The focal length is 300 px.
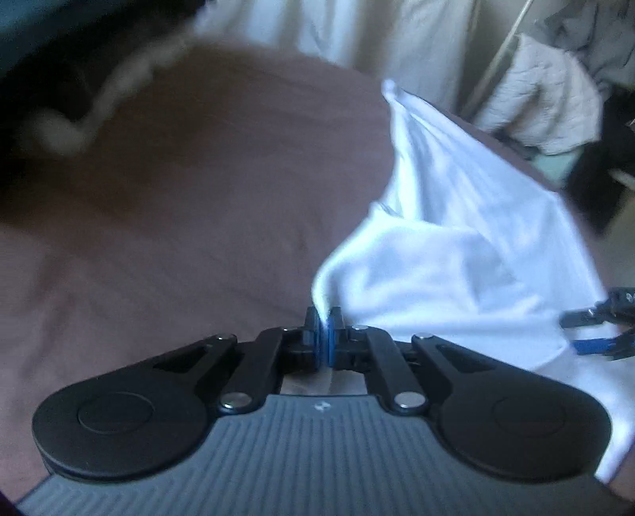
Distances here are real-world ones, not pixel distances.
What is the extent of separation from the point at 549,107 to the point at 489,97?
0.816 feet

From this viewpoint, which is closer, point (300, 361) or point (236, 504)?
point (236, 504)

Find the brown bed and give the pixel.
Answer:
(178, 222)

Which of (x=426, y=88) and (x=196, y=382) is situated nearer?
(x=196, y=382)

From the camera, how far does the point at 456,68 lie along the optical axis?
28.00 inches

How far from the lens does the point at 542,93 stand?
2.393 feet

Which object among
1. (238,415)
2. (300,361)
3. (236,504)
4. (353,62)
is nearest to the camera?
(236,504)

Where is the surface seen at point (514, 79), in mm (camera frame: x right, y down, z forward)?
(679, -643, 742)

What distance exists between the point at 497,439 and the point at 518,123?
124.5cm

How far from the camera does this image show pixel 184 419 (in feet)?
0.17

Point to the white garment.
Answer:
(456, 254)

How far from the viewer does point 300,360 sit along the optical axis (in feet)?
0.33

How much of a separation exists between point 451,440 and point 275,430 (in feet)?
0.12

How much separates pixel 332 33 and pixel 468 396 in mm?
892

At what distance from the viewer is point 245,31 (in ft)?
2.15

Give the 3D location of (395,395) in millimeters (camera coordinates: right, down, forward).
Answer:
(17, 32, 64)

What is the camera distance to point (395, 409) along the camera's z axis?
0.06 metres

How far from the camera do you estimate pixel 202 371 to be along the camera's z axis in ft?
0.24

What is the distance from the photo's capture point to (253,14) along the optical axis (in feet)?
2.03
